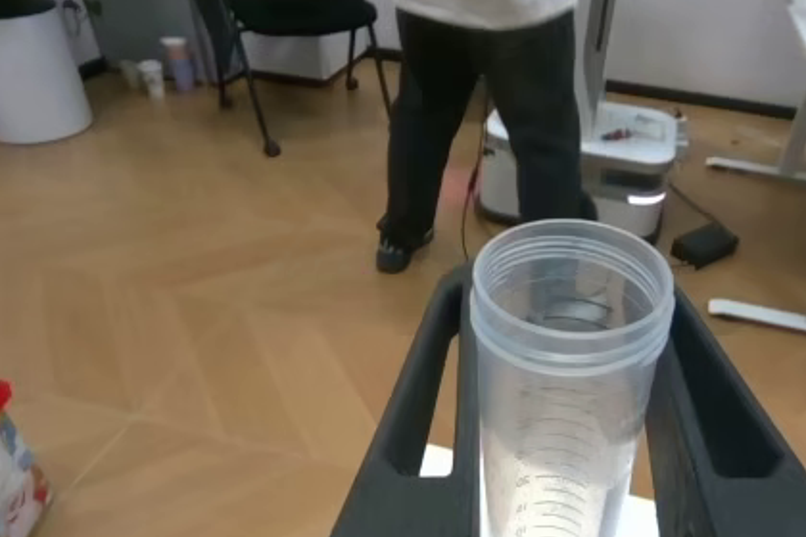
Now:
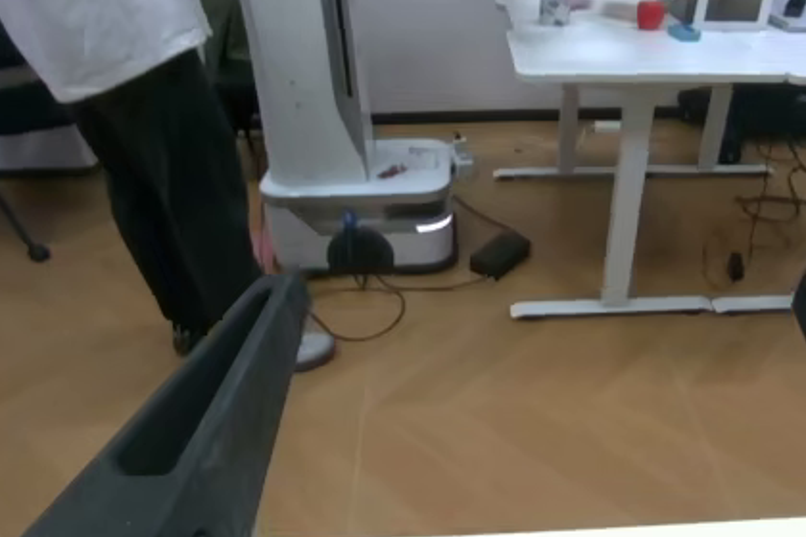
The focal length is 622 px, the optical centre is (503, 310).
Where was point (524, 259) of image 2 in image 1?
[729, 256]
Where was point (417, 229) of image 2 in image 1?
[628, 199]
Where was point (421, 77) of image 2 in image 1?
[648, 48]
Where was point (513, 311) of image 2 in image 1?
[711, 306]
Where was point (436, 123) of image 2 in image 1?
[651, 98]
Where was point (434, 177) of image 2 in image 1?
[659, 149]
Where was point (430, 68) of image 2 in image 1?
[661, 40]
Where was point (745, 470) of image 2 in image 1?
out of view
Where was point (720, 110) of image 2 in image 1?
out of view
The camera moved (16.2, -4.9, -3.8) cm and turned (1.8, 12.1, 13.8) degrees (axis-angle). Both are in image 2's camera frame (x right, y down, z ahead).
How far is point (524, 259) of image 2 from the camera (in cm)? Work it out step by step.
In image 1: (729, 256)
Lens distortion: small
With the camera's turn undone = (729, 256) rotated by (-1.8, -12.1, -13.8) degrees = (574, 243)
Shift in x = 574 − 524 = 50 px
Pixels from centre = 574 − 503 = 71 px
Depth = (focal length × move right − pixels from centre × move ahead) / shift = (622 × 16.2 − 71 × (-3.8)) / 50 = (10076.4 − (-269.8)) / 50 = 10346.2 / 50 = 206.9 cm
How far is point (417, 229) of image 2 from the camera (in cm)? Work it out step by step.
In image 1: (628, 199)
Lens distortion: small
With the camera's turn undone = (628, 199) rotated by (-1.8, -12.1, -13.8) degrees = (469, 210)
Shift in x = 469 − 417 = 52 px
Pixels from centre = 469 − 503 = -34 px
Depth = (focal length × move right − pixels from centre × move ahead) / shift = (622 × 16.2 − (-34) × (-3.8)) / 52 = (10076.4 − 129.2) / 52 = 9947.2 / 52 = 191.3 cm
